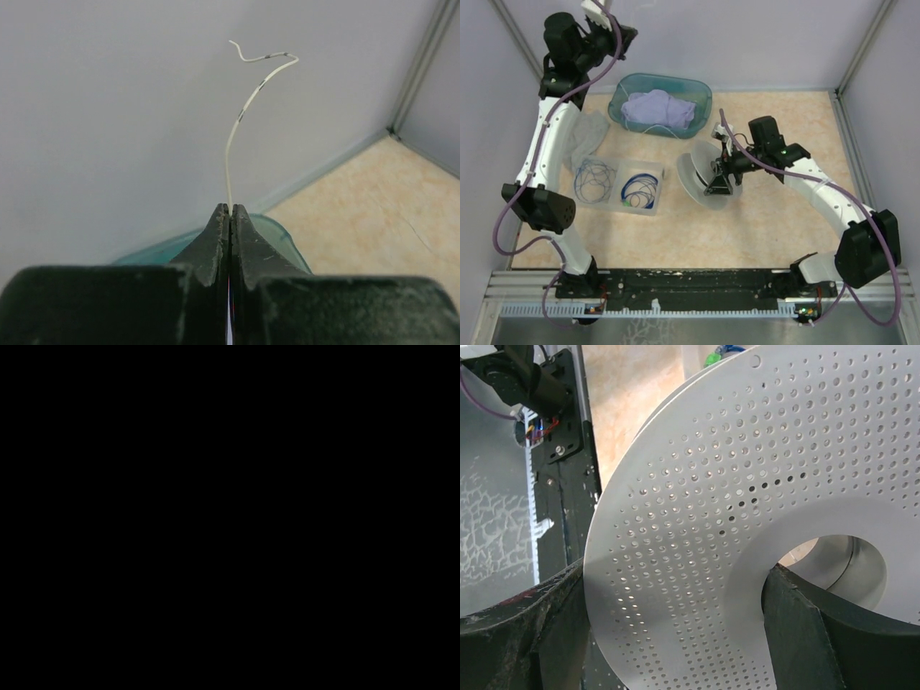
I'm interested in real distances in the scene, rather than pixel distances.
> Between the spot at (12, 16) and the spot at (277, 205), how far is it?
57.8 cm.
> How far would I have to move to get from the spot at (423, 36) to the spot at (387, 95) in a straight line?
14.9 cm.
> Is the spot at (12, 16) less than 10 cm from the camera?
No.
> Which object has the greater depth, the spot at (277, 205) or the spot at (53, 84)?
The spot at (277, 205).
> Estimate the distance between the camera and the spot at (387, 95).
79.7 cm.
